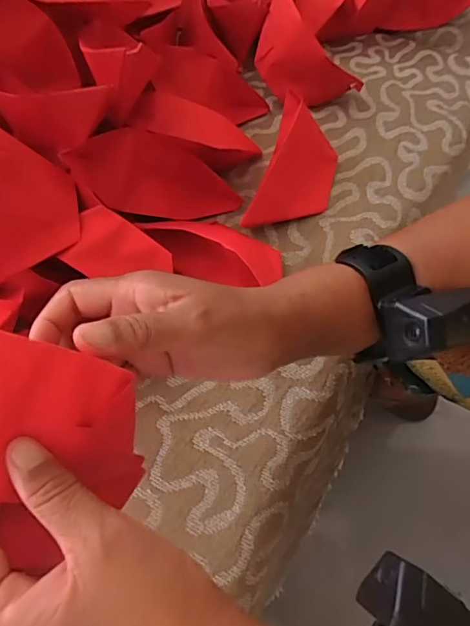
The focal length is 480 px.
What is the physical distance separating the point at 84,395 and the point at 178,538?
179mm

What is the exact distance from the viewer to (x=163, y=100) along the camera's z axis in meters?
0.457

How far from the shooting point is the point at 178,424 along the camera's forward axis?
1.243ft

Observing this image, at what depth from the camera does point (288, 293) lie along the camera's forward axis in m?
0.277

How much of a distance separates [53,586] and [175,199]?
36.3 cm

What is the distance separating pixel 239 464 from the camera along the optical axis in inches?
14.43

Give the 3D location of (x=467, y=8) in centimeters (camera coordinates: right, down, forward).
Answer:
(29.2, -38.3, 60.3)

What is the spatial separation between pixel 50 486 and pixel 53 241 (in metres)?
0.225

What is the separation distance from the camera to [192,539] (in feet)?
1.126

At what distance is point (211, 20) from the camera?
1.839 feet

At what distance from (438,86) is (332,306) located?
43.1 centimetres

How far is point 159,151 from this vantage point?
0.437 m

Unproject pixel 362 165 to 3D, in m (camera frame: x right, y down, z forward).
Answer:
(0.133, -0.154, 0.500)

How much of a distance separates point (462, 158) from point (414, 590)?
479mm

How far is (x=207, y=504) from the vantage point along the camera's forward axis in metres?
0.353

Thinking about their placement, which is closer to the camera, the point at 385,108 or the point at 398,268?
the point at 398,268

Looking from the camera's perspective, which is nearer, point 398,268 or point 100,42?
point 398,268

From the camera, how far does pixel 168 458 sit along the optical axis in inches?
14.45

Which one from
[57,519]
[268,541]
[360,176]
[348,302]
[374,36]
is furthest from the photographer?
[374,36]

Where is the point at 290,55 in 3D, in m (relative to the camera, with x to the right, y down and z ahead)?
(0.058, -0.269, 0.502)

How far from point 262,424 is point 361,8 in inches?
20.64

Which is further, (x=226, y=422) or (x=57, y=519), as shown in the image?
(x=226, y=422)

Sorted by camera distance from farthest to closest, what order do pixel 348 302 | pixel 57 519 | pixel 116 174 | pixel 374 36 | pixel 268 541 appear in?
pixel 374 36 > pixel 116 174 > pixel 268 541 > pixel 348 302 > pixel 57 519
